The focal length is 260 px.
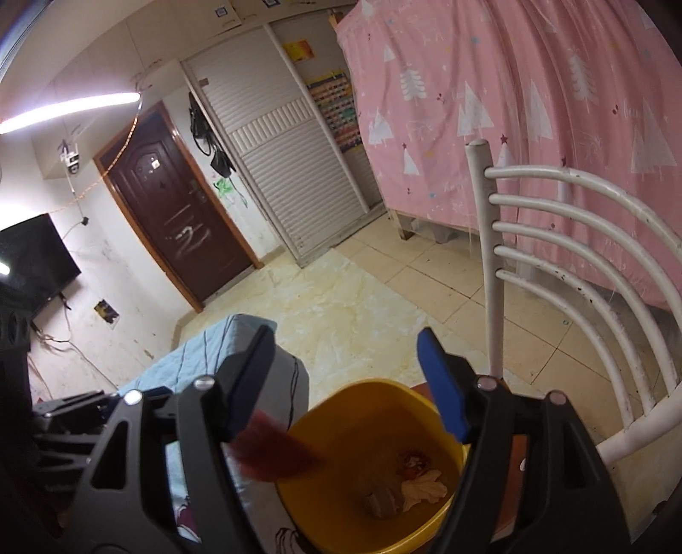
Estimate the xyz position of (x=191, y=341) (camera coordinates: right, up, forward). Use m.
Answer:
(-0.260, -0.124, 0.377)

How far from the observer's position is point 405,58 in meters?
0.91

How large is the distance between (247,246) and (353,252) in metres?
1.17

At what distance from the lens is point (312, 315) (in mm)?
1597

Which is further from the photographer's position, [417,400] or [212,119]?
[212,119]

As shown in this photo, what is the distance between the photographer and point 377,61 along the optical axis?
3.406 ft

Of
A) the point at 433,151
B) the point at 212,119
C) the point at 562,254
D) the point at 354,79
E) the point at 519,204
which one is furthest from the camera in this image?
the point at 212,119

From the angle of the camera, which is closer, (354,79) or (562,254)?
(562,254)

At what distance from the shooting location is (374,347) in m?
1.19

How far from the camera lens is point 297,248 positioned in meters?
2.12

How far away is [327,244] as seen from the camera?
2.19 meters

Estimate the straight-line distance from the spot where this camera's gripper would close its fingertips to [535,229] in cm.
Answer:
23.9

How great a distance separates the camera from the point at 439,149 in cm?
106.6

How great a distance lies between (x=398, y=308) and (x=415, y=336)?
22.0cm

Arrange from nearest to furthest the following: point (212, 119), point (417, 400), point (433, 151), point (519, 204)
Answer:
point (519, 204) < point (417, 400) < point (433, 151) < point (212, 119)

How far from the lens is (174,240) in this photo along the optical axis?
221.4 centimetres

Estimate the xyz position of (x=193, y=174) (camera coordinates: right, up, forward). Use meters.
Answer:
(-1.470, 0.905, 2.112)

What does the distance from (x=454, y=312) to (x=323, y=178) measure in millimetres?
1443

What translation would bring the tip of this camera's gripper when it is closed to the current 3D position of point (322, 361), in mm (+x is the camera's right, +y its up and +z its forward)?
(-119, -428, 1129)

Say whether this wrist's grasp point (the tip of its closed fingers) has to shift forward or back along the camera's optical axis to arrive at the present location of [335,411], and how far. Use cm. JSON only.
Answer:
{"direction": "forward", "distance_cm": 19.8}

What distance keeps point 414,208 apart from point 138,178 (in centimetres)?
250.9

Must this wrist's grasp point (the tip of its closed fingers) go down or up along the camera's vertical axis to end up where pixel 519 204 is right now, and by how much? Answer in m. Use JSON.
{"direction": "up", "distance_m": 0.105}

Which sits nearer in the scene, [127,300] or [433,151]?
[433,151]

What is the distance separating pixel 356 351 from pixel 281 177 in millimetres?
1381

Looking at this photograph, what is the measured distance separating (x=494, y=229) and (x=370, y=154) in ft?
4.52

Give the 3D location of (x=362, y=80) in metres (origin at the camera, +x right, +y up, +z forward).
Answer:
(0.096, 1.085, 1.227)

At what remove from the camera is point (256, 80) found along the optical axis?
152.3 cm
